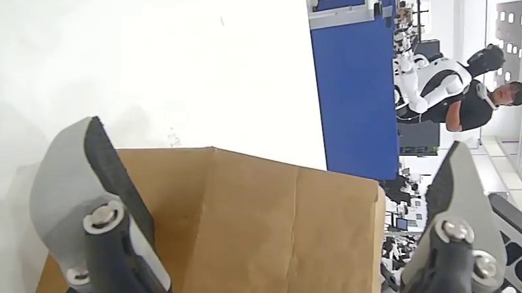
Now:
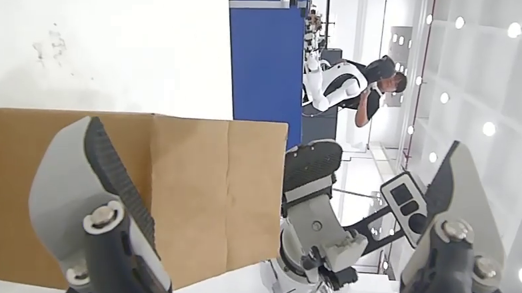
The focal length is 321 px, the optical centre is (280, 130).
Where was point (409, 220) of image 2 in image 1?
[512, 274]
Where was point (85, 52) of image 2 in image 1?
[193, 143]
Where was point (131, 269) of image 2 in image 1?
on the gripper
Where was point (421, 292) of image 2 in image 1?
on the gripper
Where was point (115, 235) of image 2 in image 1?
on the gripper
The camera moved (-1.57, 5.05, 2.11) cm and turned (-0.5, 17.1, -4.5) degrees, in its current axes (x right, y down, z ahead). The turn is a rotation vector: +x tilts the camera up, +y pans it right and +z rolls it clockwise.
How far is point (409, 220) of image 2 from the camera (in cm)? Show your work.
Match in image 1: (512, 274)
Lens distortion: too large to triangulate
Depth by eye ≈ 28.8 cm
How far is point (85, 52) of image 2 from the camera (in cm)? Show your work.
Match in image 1: (193, 143)
Lens distortion: too large to triangulate
Depth by eye ≈ 20.2 cm
